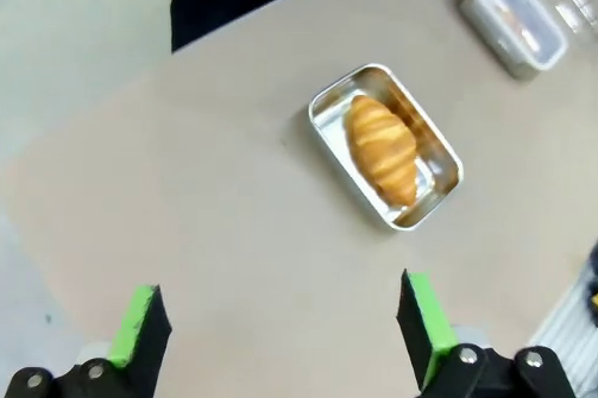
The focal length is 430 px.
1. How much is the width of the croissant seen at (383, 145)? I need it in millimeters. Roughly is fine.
77mm
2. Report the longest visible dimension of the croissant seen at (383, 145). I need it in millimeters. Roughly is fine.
128mm
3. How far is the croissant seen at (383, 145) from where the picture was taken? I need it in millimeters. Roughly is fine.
492mm
